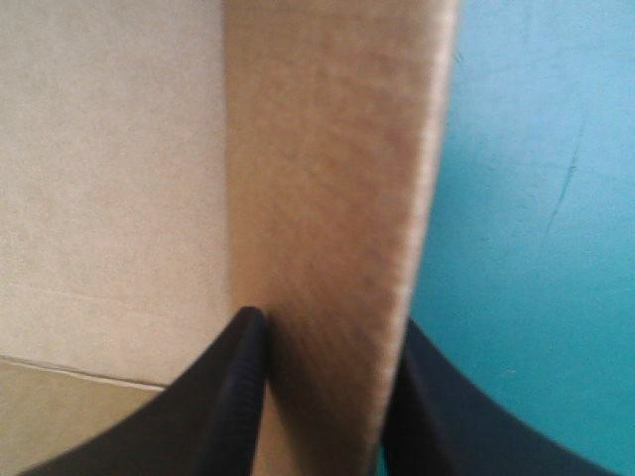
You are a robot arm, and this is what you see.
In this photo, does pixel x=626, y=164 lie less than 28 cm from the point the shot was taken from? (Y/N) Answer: Y.
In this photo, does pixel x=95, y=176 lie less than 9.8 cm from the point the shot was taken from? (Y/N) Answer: N.
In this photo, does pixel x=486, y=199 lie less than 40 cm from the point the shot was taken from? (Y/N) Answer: Y.
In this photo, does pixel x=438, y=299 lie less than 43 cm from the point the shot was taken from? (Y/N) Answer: Y.
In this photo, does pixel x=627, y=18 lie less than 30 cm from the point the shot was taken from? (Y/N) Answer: Y.
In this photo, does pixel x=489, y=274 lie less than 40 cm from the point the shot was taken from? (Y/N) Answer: Y.
